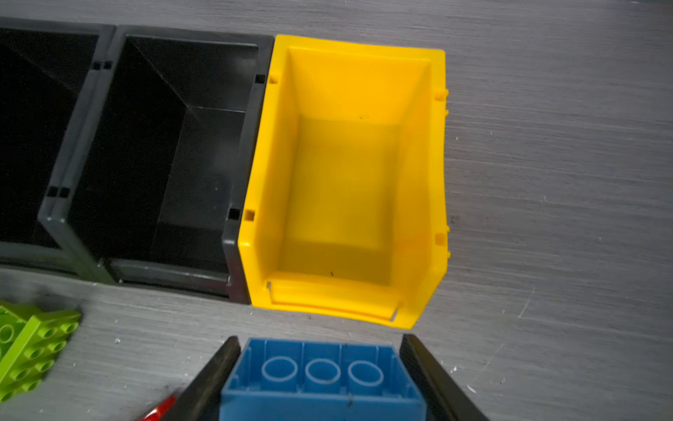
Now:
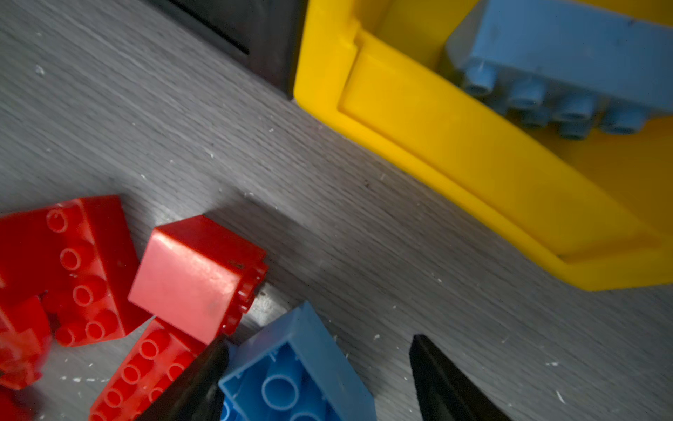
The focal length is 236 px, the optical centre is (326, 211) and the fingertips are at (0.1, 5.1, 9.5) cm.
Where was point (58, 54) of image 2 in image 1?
[127, 326]
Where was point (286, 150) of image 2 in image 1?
[261, 320]
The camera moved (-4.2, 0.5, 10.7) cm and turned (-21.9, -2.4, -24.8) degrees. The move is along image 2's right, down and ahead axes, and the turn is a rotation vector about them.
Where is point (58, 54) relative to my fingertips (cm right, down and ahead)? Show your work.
Same point in image 1: (127, 326)
Lens distortion: small, but non-square pixels can throw off triangulation
Estimated depth ~ 11.5 cm
Right of the camera ~ -13.1 cm
Down from the camera ~ -7.2 cm
Offset = (right, down, depth) - fingertips = (-13.1, -7.2, 11.5) - (0.1, 5.1, 9.5) = (-13.2, -12.3, 2.0) cm
Would closing now pinch that exact spot? no
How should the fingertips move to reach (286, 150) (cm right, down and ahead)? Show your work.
Same point in image 1: (261, 320)
Lens distortion: small, but non-square pixels can throw off triangulation
Estimated depth ~ 11.2 cm
Right of the camera ~ -1.9 cm
Down from the camera ~ -2.7 cm
Offset = (right, down, depth) - fingertips = (-1.9, -2.7, 11.2) - (0.1, 5.1, 9.5) = (-2.0, -7.8, 1.7) cm
Would closing now pinch that exact spot? no
